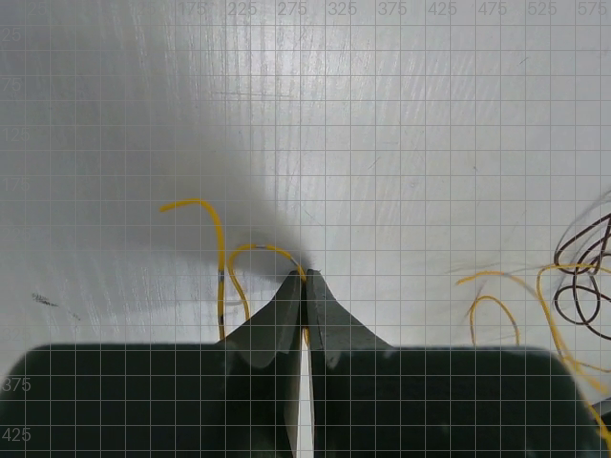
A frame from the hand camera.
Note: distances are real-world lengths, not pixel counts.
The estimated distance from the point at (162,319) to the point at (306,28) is 4.3 inches.
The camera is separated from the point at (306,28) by 4.0 inches.
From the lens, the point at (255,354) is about 2.7 inches away.
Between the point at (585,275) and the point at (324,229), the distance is 7.6 inches.
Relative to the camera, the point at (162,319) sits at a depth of 5.4 inches.
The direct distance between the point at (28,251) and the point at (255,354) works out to 3.2 inches.
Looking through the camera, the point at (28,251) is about 4.3 inches away.
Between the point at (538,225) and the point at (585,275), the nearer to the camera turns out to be the point at (538,225).
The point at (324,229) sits 5.5 inches from the camera.
